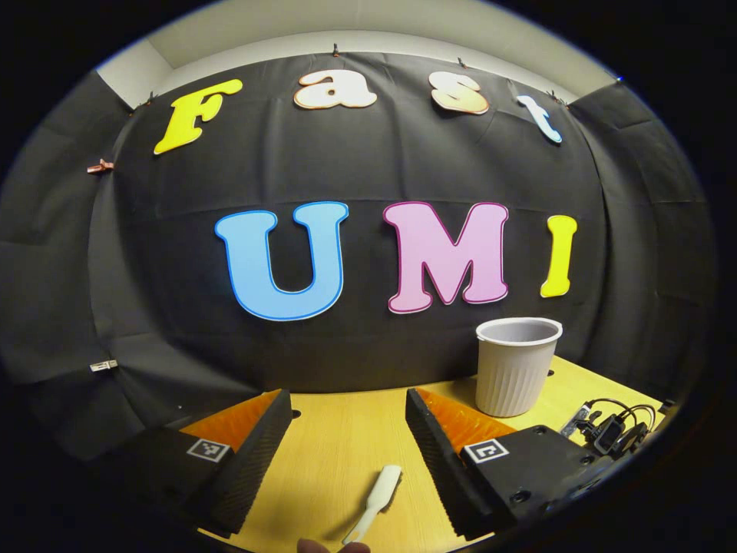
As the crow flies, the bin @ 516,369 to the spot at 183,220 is 1032 mm.
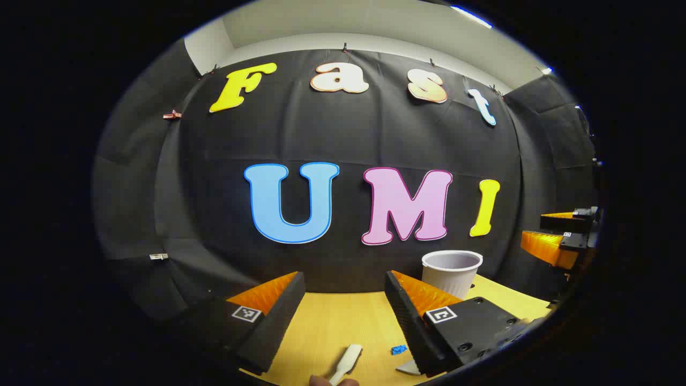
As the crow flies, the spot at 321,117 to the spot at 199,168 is 627 mm.
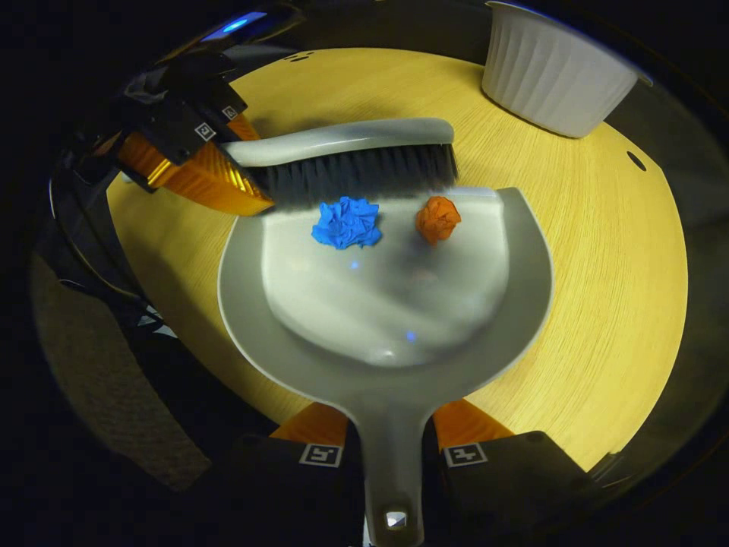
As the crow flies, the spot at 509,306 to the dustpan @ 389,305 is 81 mm.
